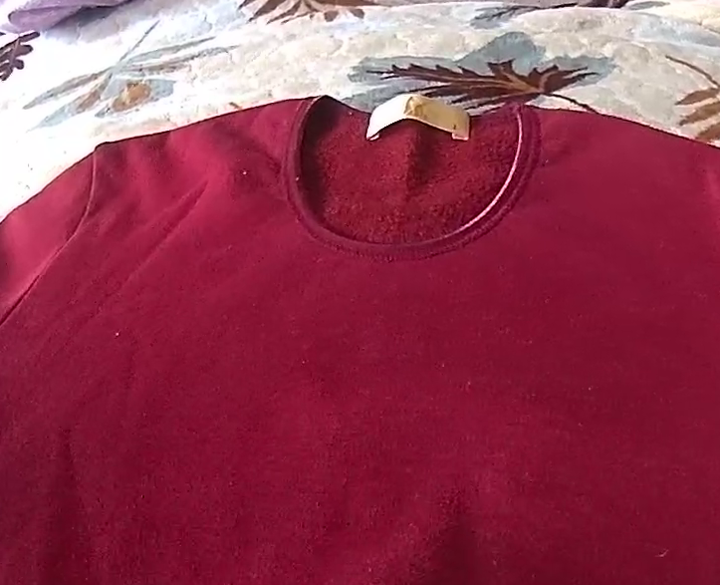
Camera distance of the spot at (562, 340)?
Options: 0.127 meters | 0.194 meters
0.194 meters
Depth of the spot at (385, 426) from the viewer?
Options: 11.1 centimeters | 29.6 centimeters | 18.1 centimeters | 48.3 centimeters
18.1 centimeters
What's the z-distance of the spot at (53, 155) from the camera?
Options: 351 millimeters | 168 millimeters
351 millimeters
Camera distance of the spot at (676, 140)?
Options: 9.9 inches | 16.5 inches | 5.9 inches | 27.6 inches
9.9 inches
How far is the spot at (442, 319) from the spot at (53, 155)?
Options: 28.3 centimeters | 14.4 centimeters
28.3 centimeters
